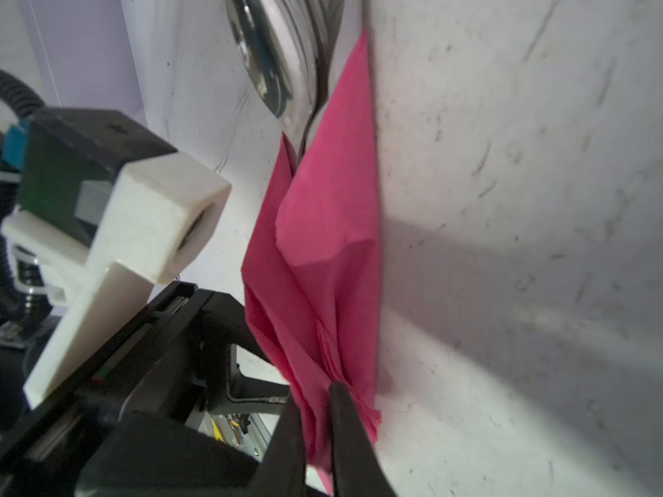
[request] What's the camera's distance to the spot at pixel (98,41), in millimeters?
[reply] 445 mm
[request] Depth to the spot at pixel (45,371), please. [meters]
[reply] 0.088 m
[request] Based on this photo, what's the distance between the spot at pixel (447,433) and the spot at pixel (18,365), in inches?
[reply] 6.8 in
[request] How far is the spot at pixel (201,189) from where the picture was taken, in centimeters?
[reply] 8.2 cm
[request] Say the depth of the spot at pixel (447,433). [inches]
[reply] 4.5 in
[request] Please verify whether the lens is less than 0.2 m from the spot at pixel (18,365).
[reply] Yes
